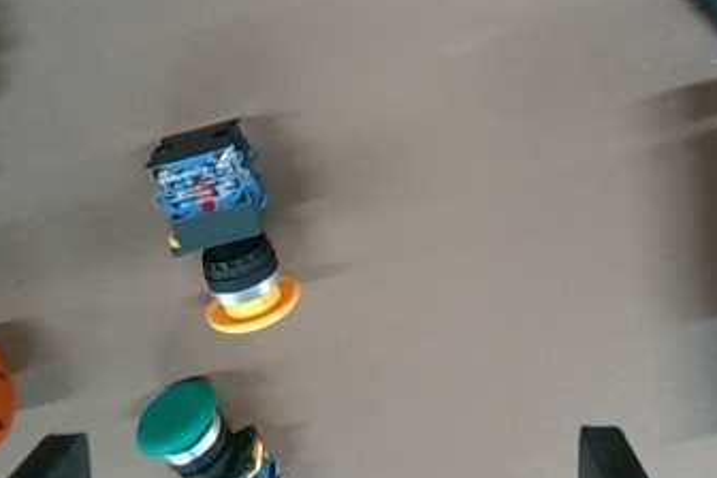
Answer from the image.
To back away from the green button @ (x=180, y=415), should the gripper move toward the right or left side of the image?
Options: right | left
right
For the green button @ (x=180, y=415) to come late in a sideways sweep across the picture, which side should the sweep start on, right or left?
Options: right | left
right
